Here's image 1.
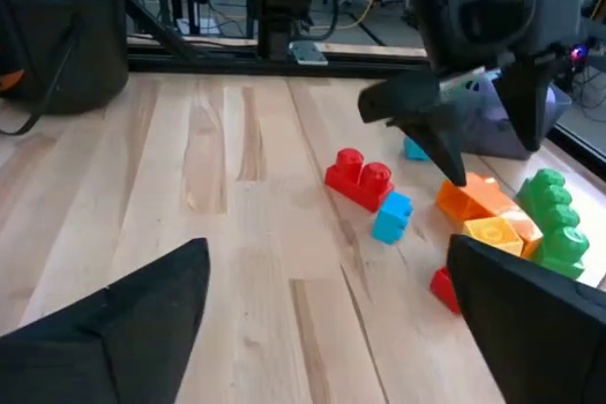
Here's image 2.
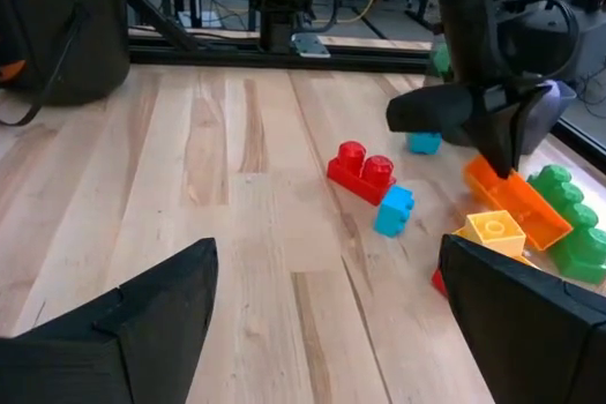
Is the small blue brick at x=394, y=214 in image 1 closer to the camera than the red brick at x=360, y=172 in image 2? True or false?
True.
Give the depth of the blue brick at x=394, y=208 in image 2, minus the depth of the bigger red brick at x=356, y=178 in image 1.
-5.8 centimeters.
